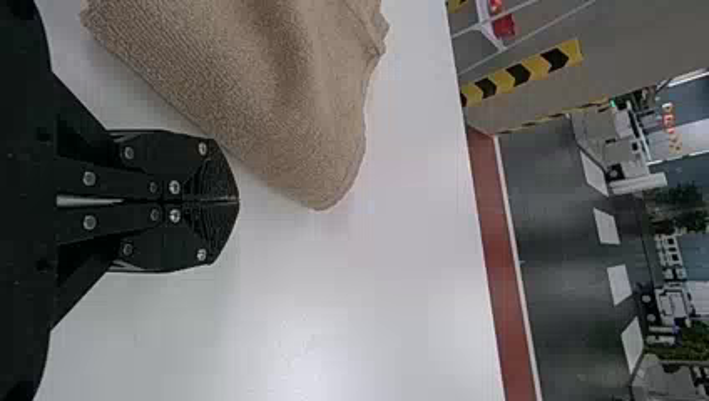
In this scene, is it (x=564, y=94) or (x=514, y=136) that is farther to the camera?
(x=514, y=136)

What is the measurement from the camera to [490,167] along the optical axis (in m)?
2.895

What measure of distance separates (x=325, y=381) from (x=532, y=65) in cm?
211.8

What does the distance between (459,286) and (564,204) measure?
4.598 m

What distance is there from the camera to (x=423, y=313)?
35.8 cm

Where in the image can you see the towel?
(285, 101)

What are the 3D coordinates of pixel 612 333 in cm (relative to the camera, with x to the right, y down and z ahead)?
(338.0, 179.8, 480.5)

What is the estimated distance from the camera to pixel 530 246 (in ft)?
10.525

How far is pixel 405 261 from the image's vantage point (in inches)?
13.93

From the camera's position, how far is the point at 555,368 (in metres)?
3.053

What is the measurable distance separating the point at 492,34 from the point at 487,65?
259 millimetres

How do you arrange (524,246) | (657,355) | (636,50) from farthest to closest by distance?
(657,355)
(524,246)
(636,50)

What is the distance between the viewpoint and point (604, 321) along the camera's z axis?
182.33 inches

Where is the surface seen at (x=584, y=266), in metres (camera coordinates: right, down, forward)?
(2.785, 0.839, 4.471)

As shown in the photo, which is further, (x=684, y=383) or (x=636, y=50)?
(x=684, y=383)

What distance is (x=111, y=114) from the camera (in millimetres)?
198

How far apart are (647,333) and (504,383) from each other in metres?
6.642

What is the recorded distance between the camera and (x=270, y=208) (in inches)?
10.02
